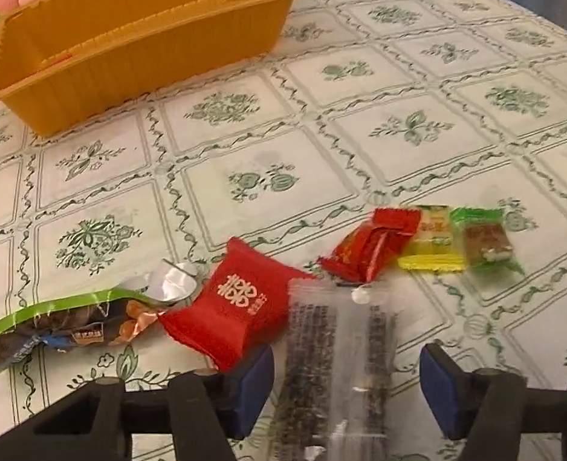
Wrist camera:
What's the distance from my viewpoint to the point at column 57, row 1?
38cm

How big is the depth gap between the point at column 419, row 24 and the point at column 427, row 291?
19cm

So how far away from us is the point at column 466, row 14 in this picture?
40cm

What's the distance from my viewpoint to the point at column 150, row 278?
21cm

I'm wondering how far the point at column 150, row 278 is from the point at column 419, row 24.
34cm

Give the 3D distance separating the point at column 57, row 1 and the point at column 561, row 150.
48cm

